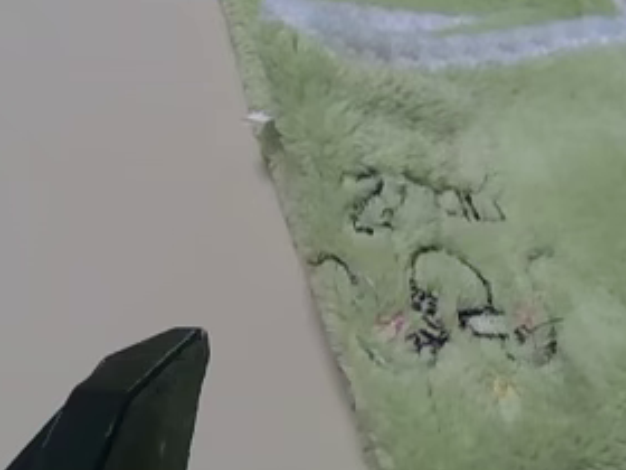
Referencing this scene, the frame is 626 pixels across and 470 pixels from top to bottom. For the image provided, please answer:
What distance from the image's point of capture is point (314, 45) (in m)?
0.20

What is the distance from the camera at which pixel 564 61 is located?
22.0cm

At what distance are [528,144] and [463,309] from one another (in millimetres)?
49

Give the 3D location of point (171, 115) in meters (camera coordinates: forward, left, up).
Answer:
(0.233, 0.036, 0.031)

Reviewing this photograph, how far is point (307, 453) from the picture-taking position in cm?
18.1

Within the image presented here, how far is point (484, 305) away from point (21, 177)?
11.3 centimetres

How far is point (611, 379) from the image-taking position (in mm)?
172

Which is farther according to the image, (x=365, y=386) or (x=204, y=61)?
(x=204, y=61)

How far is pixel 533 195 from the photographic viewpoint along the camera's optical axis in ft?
0.65

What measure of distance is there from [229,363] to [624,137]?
4.16 inches

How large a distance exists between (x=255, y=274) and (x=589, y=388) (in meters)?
0.08

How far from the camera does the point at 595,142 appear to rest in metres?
0.21

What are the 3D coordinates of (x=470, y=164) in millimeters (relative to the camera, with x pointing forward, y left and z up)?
(203, -36, 16)

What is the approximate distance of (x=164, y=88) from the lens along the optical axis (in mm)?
239

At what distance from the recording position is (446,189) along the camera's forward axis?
7.78 inches

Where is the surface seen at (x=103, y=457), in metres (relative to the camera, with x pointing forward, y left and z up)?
(0.088, 0.021, -0.022)

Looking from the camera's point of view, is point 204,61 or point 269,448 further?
point 204,61

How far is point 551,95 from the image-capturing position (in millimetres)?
215

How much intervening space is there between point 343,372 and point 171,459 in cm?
7.4

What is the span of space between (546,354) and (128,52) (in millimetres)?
140
